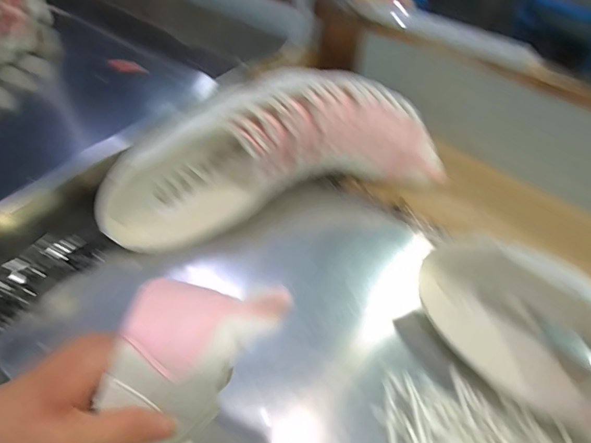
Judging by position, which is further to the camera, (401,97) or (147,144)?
(401,97)

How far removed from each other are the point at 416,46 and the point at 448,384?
0.590m

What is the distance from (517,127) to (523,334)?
0.447 metres

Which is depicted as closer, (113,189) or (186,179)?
(113,189)

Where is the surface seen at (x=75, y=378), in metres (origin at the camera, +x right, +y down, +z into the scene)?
(-0.123, 0.087, 0.229)

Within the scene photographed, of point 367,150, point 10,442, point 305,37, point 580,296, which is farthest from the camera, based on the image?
point 305,37

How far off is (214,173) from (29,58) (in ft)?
1.857

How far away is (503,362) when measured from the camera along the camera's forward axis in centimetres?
47.3

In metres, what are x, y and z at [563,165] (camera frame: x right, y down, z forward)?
(0.491, -0.102, 0.751)

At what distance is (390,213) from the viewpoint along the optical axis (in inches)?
26.07

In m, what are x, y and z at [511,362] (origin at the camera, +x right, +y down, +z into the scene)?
(0.248, 0.162, 0.472)

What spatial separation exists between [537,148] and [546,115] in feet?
0.196

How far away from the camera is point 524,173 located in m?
0.782

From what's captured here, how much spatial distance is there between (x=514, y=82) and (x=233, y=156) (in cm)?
52.7

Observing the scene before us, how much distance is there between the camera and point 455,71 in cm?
76.3

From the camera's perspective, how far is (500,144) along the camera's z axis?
78.6 cm

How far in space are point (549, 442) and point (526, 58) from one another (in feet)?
2.011

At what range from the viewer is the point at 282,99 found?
23.58 inches

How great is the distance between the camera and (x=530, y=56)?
2.363ft

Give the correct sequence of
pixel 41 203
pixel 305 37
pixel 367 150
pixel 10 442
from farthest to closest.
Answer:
pixel 305 37
pixel 367 150
pixel 41 203
pixel 10 442

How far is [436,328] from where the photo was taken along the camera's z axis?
497 mm

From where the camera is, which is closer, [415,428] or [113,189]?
[415,428]

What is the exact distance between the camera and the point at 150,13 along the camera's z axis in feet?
5.011
